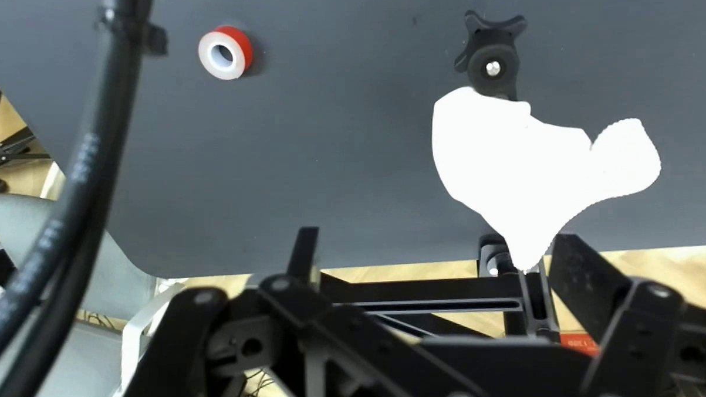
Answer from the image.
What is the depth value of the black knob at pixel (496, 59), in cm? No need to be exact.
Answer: ~21 cm
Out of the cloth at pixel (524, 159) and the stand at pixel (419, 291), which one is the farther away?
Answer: The stand
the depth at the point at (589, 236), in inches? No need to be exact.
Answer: ~22 in
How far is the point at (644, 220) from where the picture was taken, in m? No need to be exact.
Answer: ~0.53 m
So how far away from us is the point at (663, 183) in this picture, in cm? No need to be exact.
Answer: ~49 cm
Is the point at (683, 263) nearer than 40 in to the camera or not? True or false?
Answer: False
